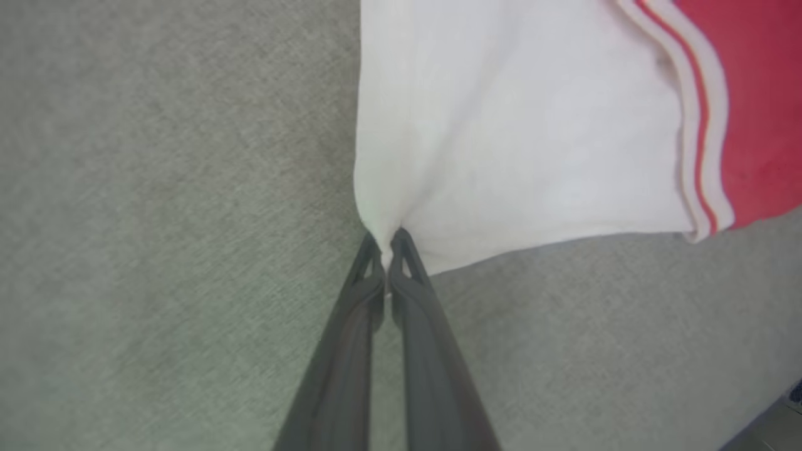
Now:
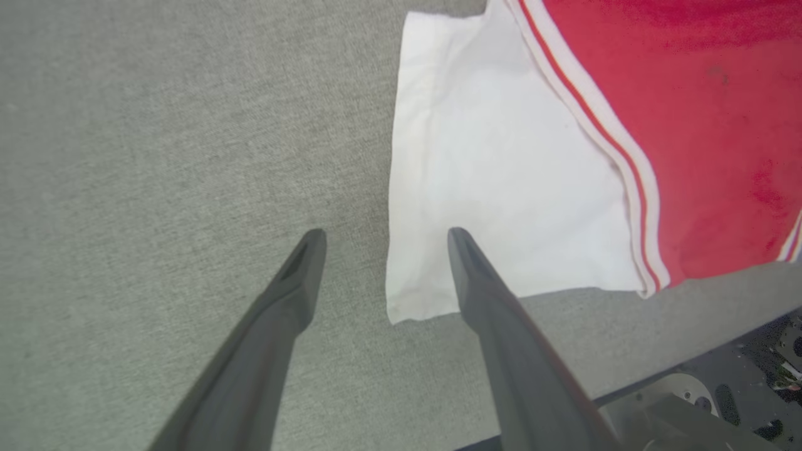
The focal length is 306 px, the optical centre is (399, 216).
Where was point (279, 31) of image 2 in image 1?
[142, 353]
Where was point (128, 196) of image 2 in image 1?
out of view
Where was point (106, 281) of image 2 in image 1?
out of view
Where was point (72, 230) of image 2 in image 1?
out of view
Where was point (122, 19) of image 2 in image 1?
out of view
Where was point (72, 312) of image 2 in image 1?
out of view
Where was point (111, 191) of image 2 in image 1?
out of view
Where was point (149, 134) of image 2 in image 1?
out of view
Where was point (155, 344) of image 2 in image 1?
out of view
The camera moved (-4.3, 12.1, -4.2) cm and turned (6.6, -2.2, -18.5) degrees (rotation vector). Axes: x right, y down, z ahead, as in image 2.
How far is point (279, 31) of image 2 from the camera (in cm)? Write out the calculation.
In image 1: (142, 353)
Lens distortion: too large to triangulate
Depth ≈ 14.7 cm
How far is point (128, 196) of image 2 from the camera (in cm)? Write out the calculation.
In image 1: out of view, so can't triangulate
Depth ≈ 14.0 cm
